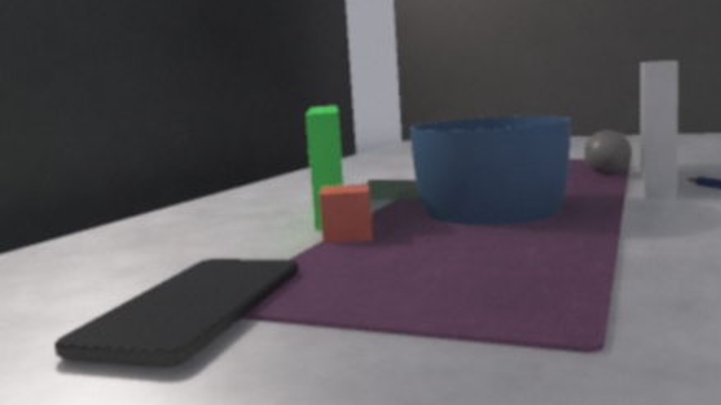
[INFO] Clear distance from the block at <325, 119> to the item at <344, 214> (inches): 0.8
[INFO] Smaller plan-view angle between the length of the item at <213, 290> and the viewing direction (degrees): 17
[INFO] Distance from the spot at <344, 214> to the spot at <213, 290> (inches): 6.2
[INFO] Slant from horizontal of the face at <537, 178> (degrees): 83
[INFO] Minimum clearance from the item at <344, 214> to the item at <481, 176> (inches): 2.0
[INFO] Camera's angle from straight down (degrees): 80
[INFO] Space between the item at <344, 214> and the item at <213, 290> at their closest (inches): 3.0
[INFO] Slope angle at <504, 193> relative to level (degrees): 81
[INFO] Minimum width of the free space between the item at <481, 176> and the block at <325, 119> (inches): 2.6
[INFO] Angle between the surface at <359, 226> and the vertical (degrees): 0
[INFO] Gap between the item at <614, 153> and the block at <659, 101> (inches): 0.4
